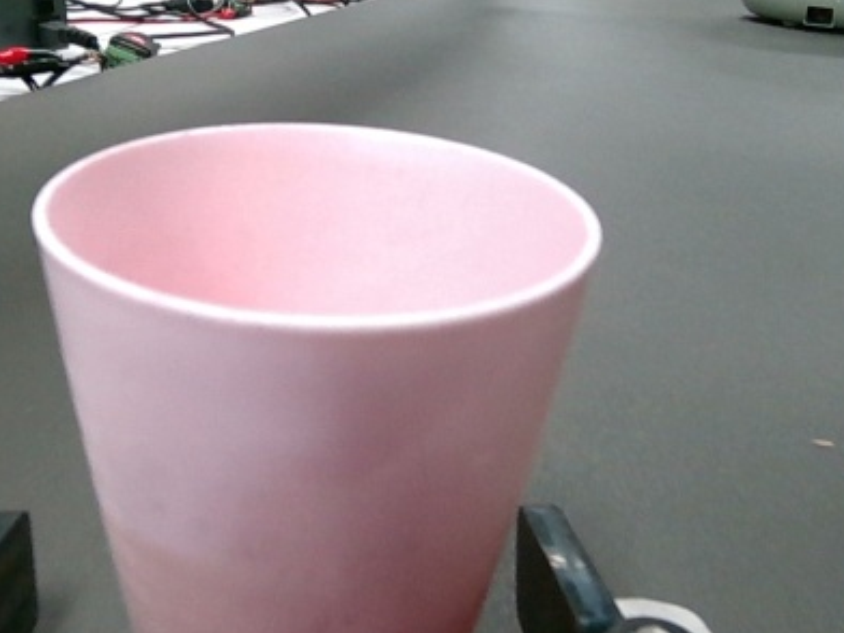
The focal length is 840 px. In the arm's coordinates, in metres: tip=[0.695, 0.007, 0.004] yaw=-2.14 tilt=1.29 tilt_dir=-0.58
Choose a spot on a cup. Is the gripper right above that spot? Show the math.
Cup: at (328, 491)
Going straight down, the gripper lands at: (279, 563)
Offset right in the picture: about 0.009 m
Offset up in the picture: about -0.056 m (measured parallel to the ground, though from here the point appears above the landing spot)
Picture right, in the arm's axes = (cos(yaw), sin(yaw)) = (cos(-2.14), sin(-2.14)) = (-0.539, -0.842)
Picture up, in the arm's axes = (-sin(yaw), cos(yaw)) = (0.842, -0.539)
Move = offset right * picture right + offset up * picture up = 0.009 * (-0.539, -0.842) + (-0.056) * (0.842, -0.539) = (-0.052, 0.023) m
Target = tip + move = (0.695, 0.007) + (-0.052, 0.023) = (0.643, 0.030) m
Distance to move = sqrt((-0.052)^2 + 0.023^2) = 0.057 m
Lined up (within 0.02 m)? 0.057 >= 0.02, so no
